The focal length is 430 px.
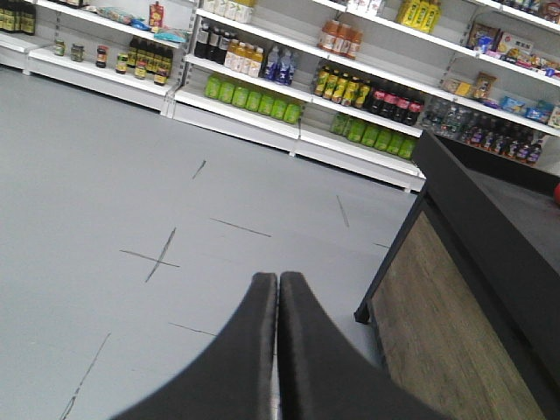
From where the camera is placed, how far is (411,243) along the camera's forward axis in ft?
4.750

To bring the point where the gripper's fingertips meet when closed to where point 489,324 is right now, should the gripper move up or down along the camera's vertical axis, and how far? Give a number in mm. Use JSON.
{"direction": "down", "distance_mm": 254}

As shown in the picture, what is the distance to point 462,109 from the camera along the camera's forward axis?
3.187m

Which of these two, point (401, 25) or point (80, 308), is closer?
point (80, 308)

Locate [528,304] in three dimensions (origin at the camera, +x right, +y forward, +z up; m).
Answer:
(0.447, 0.783, -0.196)

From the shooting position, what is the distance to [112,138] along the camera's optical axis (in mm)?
2700

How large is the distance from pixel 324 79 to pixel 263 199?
1.079 meters

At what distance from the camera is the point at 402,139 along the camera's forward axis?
10.951 ft

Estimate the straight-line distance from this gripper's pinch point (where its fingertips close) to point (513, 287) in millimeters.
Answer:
854

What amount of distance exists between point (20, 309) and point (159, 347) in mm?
438

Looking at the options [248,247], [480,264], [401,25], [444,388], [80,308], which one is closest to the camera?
[480,264]

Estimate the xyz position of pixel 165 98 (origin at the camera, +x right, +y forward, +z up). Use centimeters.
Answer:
(-84.0, 323.8, 72.8)

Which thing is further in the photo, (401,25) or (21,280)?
(401,25)

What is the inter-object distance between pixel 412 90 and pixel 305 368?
11.267ft

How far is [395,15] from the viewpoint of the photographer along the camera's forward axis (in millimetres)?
3029

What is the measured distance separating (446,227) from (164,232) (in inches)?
48.56

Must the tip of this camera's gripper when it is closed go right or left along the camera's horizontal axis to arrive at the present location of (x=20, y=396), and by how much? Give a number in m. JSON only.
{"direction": "left", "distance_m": 0.646}

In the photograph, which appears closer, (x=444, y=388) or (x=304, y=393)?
(x=304, y=393)

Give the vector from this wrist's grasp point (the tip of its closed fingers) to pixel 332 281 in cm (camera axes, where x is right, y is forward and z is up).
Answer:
(25.6, 192.4, -37.3)

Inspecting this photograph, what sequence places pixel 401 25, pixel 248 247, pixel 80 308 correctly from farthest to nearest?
pixel 401 25
pixel 248 247
pixel 80 308

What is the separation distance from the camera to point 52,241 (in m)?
1.677

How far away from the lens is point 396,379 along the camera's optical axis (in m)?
1.276

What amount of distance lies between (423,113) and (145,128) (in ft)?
6.783

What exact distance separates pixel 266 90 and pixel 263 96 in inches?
2.00

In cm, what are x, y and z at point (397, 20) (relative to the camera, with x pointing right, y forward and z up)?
(81.3, 297.5, 119.9)

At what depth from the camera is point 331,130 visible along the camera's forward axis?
344.4 centimetres

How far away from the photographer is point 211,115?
327.4 cm
